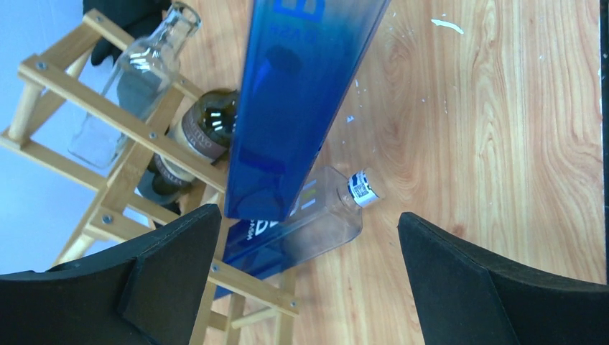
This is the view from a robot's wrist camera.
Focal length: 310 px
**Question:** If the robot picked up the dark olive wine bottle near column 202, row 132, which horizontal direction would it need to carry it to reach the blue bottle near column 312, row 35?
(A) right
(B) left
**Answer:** (A)

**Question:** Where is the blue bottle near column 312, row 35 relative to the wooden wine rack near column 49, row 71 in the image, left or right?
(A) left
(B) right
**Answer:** (B)

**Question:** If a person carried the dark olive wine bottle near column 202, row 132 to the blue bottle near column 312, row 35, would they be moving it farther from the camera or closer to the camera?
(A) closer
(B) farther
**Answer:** (A)

